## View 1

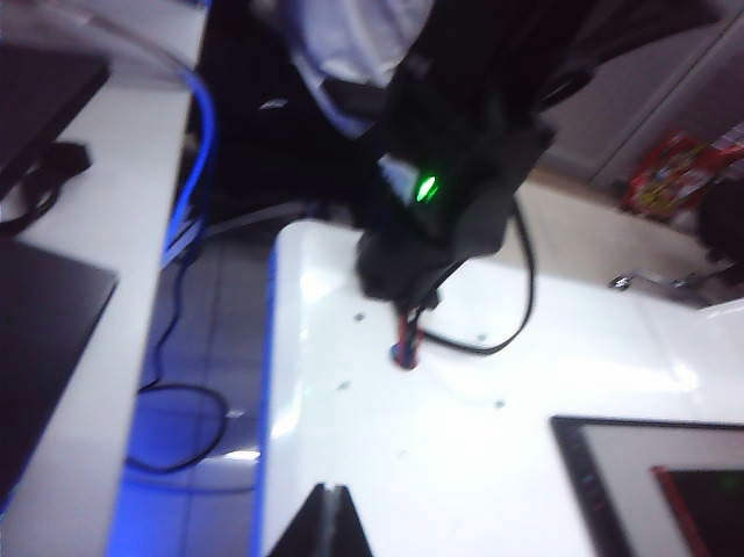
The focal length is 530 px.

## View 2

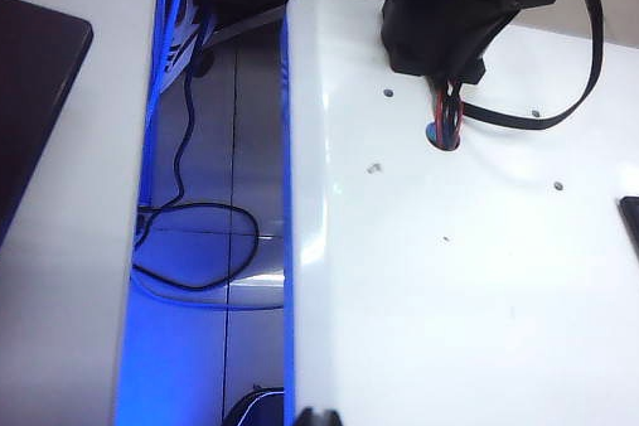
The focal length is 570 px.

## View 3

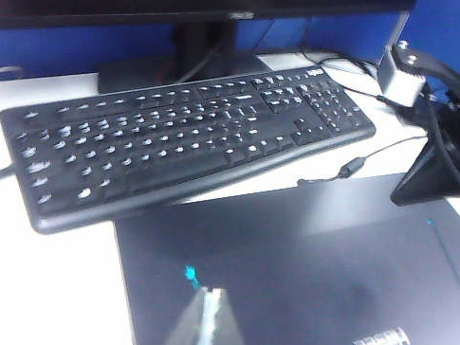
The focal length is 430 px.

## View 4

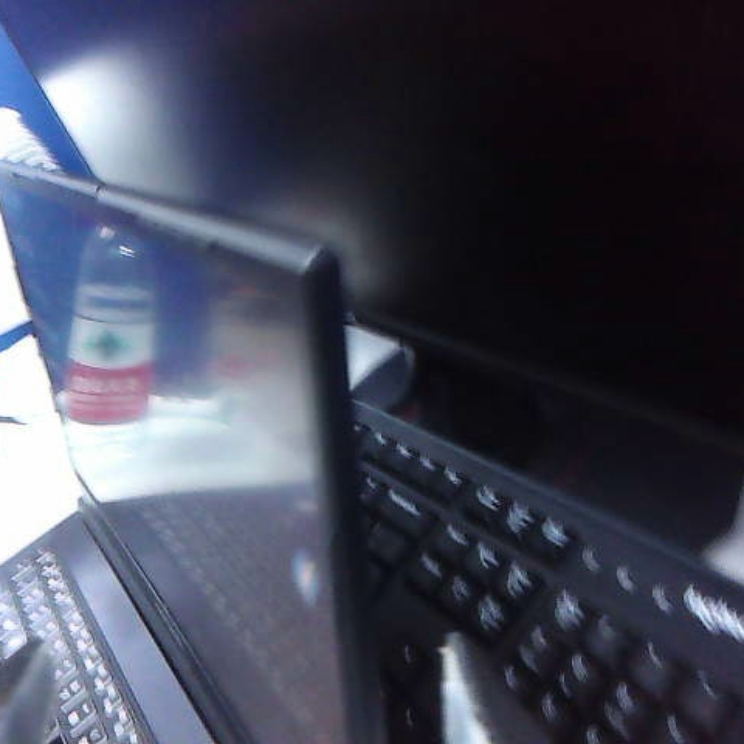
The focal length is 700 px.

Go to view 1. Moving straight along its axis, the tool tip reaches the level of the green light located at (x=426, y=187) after 18.9 cm.
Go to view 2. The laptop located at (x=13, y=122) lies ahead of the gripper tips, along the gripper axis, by 8.7 cm.
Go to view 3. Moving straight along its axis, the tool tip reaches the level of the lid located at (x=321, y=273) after 20.0 cm.
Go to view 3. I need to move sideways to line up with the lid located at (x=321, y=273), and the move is 6.6 cm to the right.
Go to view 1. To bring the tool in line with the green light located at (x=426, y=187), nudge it right.
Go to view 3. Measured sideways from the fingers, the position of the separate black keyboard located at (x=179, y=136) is 7.3 cm to the left.
